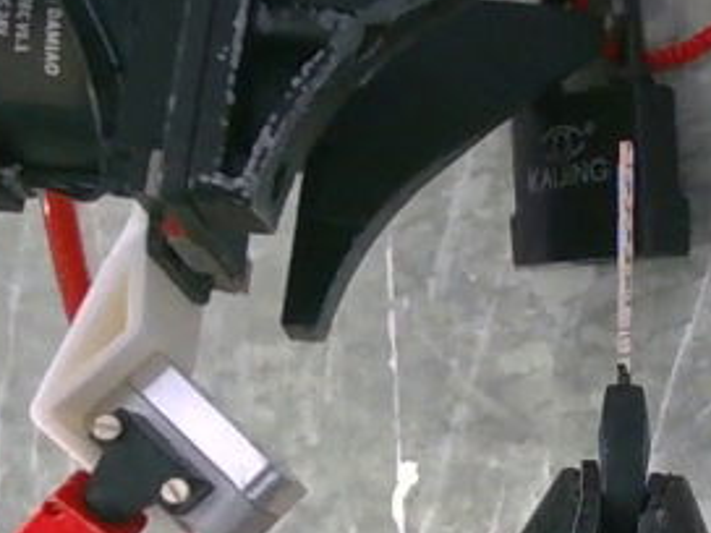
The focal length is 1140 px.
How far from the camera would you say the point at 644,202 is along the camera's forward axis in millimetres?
307

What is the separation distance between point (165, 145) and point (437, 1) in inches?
2.41

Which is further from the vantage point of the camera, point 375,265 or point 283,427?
point 283,427

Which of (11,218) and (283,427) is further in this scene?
(11,218)

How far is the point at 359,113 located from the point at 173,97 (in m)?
0.115

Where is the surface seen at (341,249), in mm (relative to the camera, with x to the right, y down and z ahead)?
(-2, -4, 319)

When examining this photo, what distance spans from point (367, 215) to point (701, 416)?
11.1 cm

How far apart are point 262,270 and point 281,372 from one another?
4.2 centimetres

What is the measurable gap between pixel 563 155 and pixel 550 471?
0.365 ft

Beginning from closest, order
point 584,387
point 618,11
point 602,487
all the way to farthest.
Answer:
point 602,487 < point 618,11 < point 584,387

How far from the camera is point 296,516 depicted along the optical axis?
1.613 ft

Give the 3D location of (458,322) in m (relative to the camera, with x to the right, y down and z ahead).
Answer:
(0.036, 0.019, 0.400)

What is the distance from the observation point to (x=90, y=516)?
24.6 centimetres

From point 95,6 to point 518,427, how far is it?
192 mm

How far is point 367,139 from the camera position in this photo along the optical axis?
324 millimetres

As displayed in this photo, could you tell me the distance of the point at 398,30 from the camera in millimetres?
235

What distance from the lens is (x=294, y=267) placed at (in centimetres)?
32.3

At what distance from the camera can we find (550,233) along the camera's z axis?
323 mm

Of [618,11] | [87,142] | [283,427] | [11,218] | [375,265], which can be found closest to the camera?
[87,142]

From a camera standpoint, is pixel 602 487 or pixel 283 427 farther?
pixel 283 427

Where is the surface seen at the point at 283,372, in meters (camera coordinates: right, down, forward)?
(-0.027, 0.044, 0.488)

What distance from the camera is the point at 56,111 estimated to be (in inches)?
10.45

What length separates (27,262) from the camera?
2.192ft
